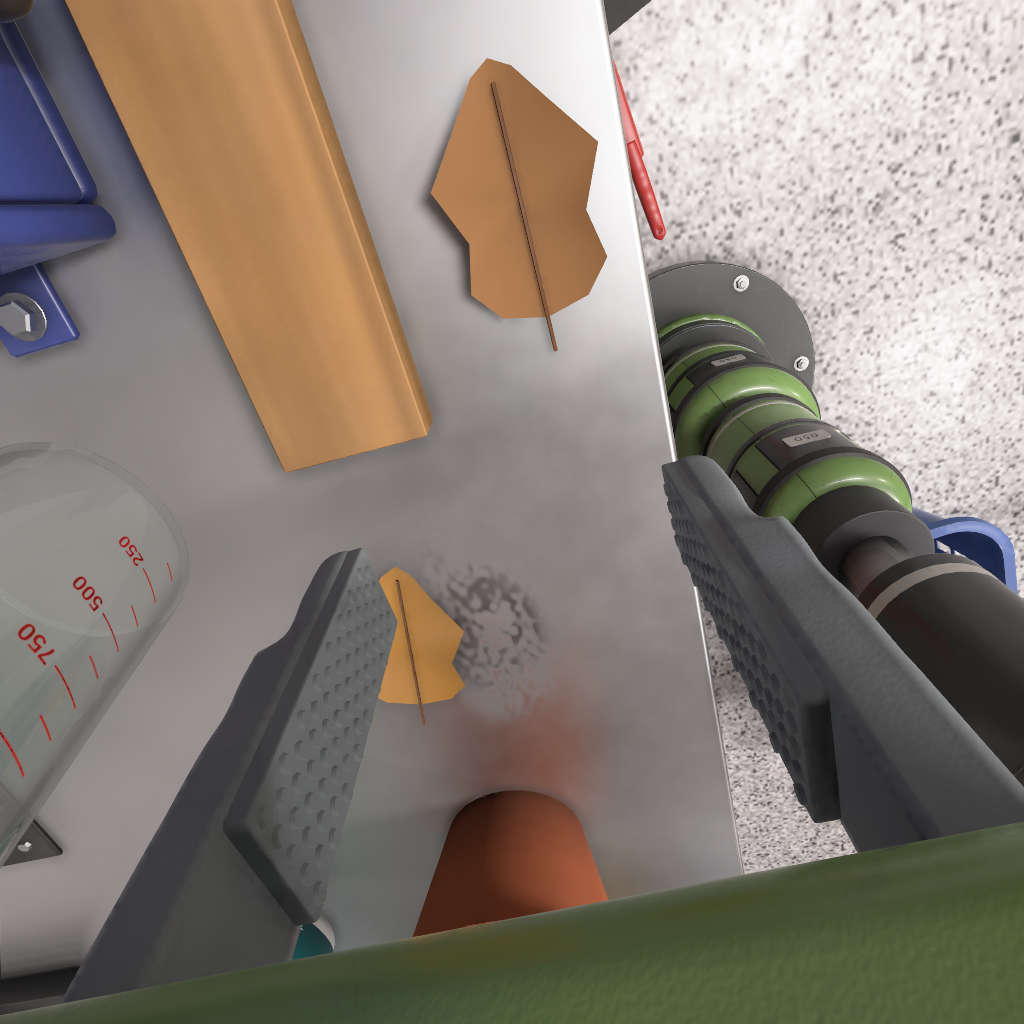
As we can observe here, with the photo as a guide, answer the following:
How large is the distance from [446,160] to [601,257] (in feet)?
0.204

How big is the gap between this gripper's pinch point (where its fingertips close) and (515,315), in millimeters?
120

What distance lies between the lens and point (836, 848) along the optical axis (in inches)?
68.99

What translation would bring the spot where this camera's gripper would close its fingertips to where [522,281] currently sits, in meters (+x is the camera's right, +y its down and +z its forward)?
(0.002, -0.091, 0.085)

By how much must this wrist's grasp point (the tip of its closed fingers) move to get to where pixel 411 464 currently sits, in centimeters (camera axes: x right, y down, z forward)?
(-4.5, -2.5, 12.0)

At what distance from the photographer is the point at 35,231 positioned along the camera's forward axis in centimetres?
18.3

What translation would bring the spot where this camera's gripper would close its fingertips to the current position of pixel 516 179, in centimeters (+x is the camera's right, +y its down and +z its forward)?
(0.0, -12.0, 7.0)

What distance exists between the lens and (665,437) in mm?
261

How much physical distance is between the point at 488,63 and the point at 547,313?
8.1cm

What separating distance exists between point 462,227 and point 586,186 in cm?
4.4

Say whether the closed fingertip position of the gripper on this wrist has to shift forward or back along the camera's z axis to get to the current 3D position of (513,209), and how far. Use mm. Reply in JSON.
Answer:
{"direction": "forward", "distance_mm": 75}

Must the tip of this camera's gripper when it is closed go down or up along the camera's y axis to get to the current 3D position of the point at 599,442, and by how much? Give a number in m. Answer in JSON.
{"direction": "up", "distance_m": 0.034}

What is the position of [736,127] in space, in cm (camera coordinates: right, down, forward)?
(35.3, -60.5, 98.1)

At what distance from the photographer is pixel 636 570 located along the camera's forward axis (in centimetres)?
29.0

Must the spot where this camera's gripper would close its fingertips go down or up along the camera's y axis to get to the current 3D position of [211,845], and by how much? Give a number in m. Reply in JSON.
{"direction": "down", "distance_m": 0.035}

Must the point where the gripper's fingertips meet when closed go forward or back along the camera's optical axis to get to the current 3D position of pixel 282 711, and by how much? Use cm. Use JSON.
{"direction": "back", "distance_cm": 5.1}

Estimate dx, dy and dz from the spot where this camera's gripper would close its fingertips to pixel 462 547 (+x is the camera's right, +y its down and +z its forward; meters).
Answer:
(-0.025, 0.011, 0.138)

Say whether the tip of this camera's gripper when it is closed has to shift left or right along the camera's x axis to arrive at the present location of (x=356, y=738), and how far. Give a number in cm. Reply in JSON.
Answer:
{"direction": "left", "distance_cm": 3.0}

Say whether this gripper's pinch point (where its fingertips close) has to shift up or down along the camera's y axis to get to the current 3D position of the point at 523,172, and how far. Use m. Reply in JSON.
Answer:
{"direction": "up", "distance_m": 0.123}

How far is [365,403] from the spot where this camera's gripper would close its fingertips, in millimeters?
114
